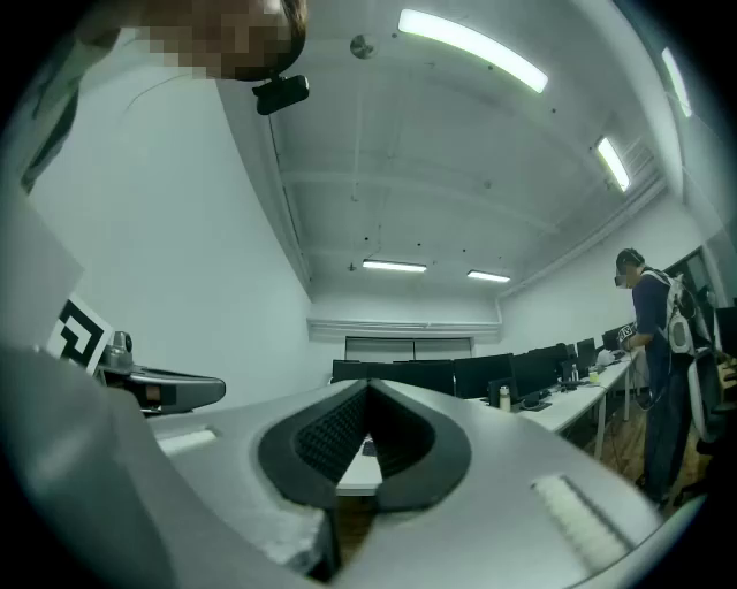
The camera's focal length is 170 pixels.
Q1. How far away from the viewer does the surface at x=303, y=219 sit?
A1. 9.5 ft

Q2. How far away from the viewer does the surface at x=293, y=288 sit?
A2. 8.8 ft

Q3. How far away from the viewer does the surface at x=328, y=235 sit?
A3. 10.7 ft

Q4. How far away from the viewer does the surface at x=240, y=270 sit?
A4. 4.0 ft

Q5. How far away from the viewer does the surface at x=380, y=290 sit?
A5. 14.6 ft

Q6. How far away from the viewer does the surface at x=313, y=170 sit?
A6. 6.5 ft

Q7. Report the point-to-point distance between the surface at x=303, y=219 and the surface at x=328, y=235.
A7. 1.9 ft

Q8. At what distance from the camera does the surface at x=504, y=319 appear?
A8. 14.1 ft

